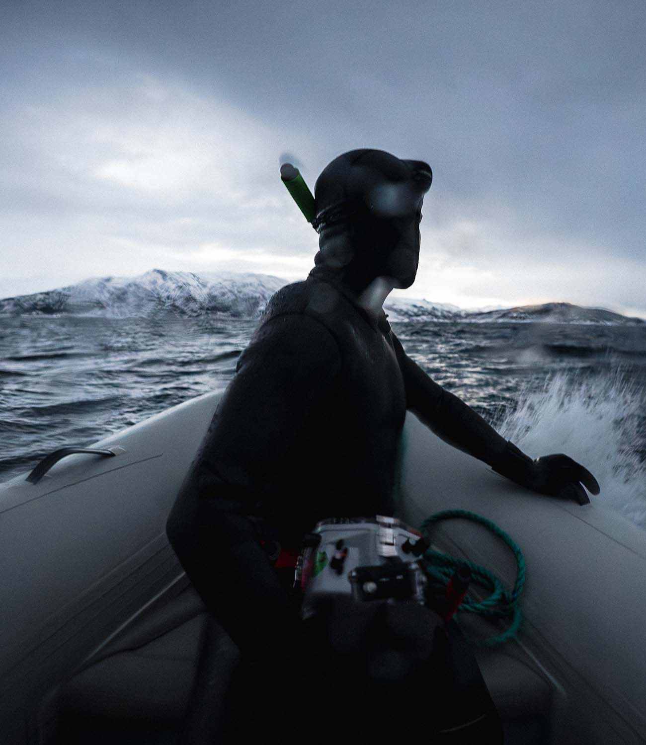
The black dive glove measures 4.1 inches across.
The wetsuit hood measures 8.3 inches across.
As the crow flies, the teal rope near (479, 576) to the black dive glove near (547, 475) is 13.9 inches.
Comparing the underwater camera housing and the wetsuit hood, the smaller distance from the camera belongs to the underwater camera housing.
